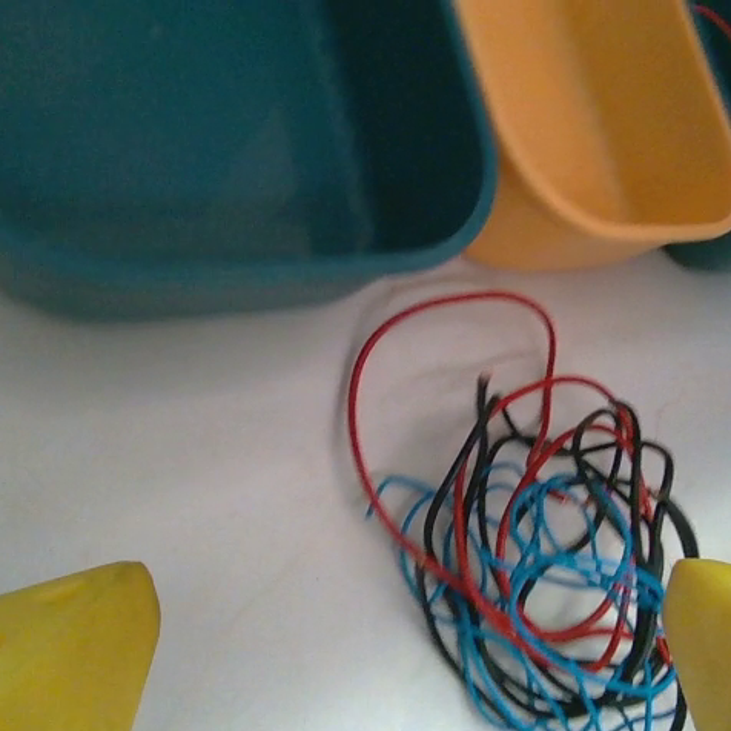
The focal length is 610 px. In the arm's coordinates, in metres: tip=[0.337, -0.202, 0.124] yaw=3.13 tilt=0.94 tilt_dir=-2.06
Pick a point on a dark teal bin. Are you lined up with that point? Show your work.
Dark teal bin: pixel (125, 157)
Going straight down, the gripper lands at: (216, 591)
Error right in the image ~ -0.046 m
Error up in the image ~ 0.134 m
Image right, in the arm's axes = (cos(yaw), sin(yaw)) = (cos(3.13), sin(3.13)) = (-1.000, 0.012)
Image up, in the arm's axes = (-sin(yaw), cos(yaw)) = (-0.012, -1.000)
Move = error right * image right + error up * image up = -0.046 * (-1.000, 0.012) + 0.134 * (-0.012, -1.000) = (0.044, -0.135) m
Target = tip + move = (0.337, -0.202) + (0.044, -0.135) = (0.381, -0.337) m
Distance to move = sqrt(0.044**2 + (-0.135)**2) = 0.142 m
Lined up (within 0.02 m)? 0.142 >= 0.02, so no
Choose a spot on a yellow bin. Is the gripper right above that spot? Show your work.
Yellow bin: pixel (619, 152)
Going straight down, the gripper lands at: (216, 591)
Error right in the image ~ 0.193 m
Error up in the image ~ 0.225 m
Image right, in the arm's axes = (cos(yaw), sin(yaw)) = (cos(3.13), sin(3.13)) = (-1.000, 0.012)
Image up, in the arm's axes = (-sin(yaw), cos(yaw)) = (-0.012, -1.000)
Move = error right * image right + error up * image up = 0.193 * (-1.000, 0.012) + 0.225 * (-0.012, -1.000) = (-0.196, -0.223) m
Target = tip + move = (0.337, -0.202) + (-0.196, -0.223) = (0.141, -0.425) m
Distance to move = sqrt((-0.196)**2 + (-0.223)**2) = 0.297 m
Lined up (within 0.02 m)? 0.297 >= 0.02, so no
